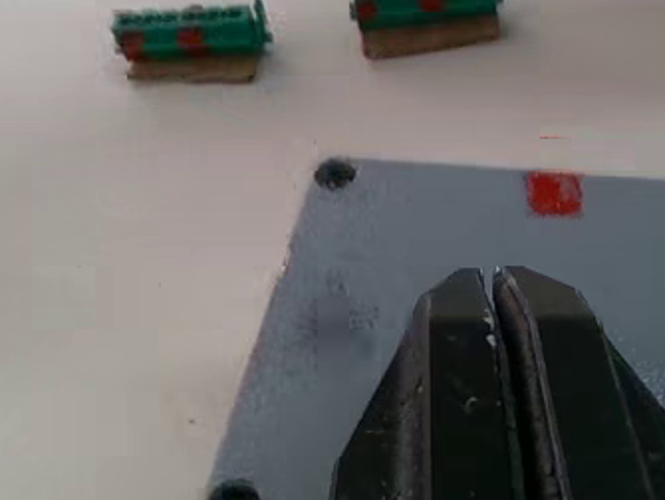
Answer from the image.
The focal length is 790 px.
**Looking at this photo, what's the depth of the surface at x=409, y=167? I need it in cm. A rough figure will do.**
Approximately 13 centimetres

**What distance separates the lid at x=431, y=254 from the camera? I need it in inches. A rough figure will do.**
Approximately 5 inches

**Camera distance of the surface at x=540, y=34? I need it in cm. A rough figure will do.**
Approximately 25 centimetres

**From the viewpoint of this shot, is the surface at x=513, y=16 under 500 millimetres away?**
Yes

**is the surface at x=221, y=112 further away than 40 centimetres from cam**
No

